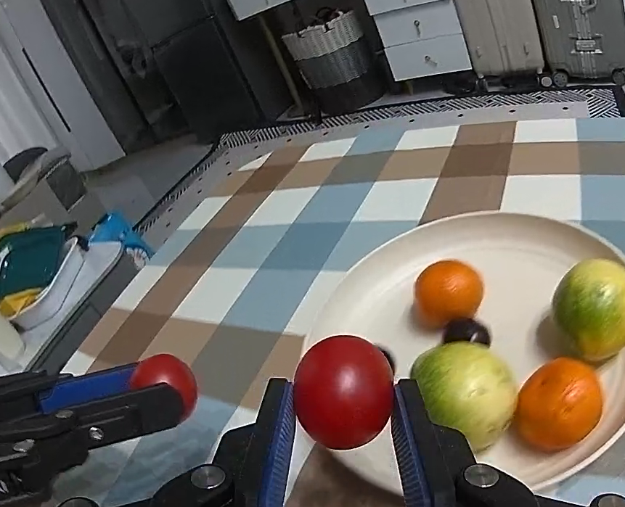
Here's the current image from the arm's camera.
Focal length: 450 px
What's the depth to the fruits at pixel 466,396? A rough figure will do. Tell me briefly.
Looks like 0.17 m.

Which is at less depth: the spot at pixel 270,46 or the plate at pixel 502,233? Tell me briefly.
That's the plate at pixel 502,233.

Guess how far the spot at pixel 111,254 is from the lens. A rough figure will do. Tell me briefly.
Approximately 0.82 m.

